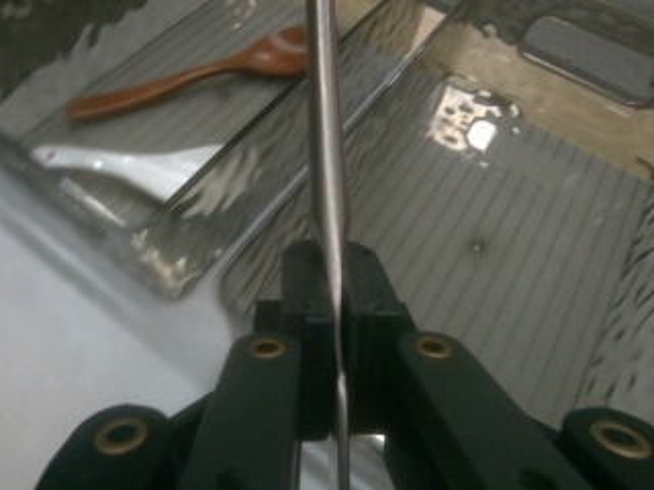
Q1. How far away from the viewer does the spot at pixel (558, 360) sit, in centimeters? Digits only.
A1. 23.0

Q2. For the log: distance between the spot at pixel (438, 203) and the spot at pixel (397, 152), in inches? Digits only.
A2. 1.7

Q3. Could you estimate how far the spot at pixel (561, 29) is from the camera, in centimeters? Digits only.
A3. 27.4

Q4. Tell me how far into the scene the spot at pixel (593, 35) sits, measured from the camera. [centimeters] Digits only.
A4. 26.8

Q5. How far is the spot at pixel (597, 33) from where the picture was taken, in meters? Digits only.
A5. 0.267

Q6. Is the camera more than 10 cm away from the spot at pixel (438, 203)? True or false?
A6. true

